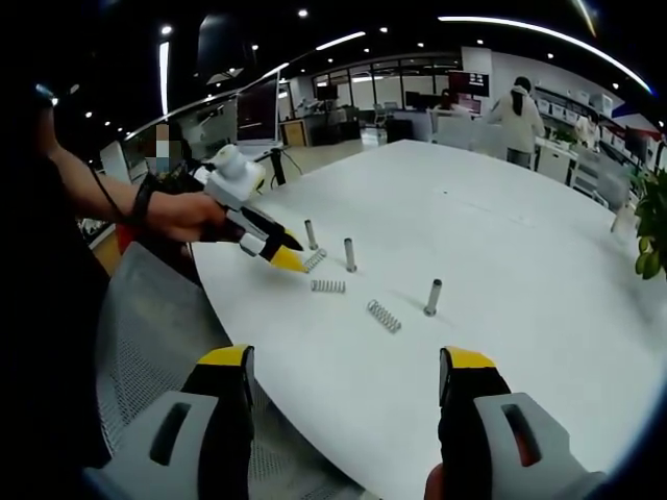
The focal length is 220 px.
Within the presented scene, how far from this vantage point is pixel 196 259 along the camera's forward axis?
1.453 feet

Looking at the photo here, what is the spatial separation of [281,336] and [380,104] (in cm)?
622.6

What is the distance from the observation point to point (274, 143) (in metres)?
0.57

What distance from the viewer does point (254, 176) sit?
260 millimetres

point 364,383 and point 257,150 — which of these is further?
point 257,150

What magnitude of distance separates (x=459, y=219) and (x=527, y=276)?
7.94 inches

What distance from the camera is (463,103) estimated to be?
2.36m

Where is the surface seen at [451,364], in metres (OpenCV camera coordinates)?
(0.043, 0.043, 0.071)

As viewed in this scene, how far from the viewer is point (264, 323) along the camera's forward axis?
291 millimetres

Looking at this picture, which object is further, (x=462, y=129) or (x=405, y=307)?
(x=462, y=129)

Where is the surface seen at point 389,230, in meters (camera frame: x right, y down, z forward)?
(0.093, -0.047, 0.426)

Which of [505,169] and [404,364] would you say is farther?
[505,169]

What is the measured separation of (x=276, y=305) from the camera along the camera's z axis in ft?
1.03

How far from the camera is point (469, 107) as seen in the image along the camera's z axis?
7.628 feet

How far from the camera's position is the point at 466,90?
2175 millimetres

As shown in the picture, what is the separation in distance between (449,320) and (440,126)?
125.1 cm

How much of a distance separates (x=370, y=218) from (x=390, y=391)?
354mm

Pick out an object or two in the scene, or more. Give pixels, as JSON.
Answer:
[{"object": "grey mesh chair", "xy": [147, 354]}]
